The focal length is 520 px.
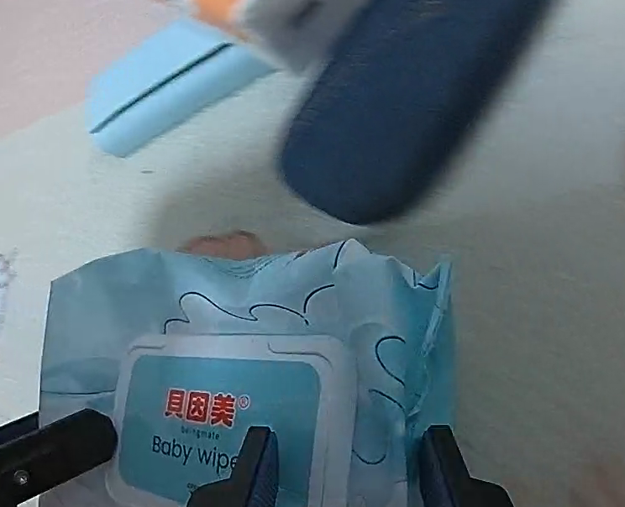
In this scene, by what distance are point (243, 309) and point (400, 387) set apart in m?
0.047

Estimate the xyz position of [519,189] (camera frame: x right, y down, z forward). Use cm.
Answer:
(6.9, -2.3, 16.3)

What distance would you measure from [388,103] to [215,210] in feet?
0.299

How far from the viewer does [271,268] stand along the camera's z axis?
138 millimetres

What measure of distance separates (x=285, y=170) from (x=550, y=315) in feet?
0.355

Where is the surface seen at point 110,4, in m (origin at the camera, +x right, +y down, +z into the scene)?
(-0.133, -0.166, 0.294)

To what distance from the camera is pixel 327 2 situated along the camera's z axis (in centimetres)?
18.7

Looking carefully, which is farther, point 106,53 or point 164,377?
point 106,53

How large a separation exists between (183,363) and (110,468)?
0.044m

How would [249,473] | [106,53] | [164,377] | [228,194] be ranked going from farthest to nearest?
1. [106,53]
2. [228,194]
3. [164,377]
4. [249,473]

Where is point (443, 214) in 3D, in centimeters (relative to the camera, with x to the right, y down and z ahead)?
(4.4, -1.4, 17.3)

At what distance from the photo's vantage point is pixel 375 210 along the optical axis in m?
0.178

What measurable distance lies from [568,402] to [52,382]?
0.538 feet

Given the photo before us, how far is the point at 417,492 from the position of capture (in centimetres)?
10.4

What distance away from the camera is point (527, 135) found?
17.0cm

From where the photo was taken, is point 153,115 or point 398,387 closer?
point 398,387

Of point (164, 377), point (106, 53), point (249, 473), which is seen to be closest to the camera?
point (249, 473)

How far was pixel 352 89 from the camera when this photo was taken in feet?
0.592

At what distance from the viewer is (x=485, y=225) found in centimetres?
16.4

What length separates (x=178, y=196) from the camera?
241mm

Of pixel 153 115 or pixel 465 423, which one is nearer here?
pixel 465 423

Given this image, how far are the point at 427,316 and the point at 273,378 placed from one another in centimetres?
4.0

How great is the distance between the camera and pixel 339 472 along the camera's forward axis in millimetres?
107
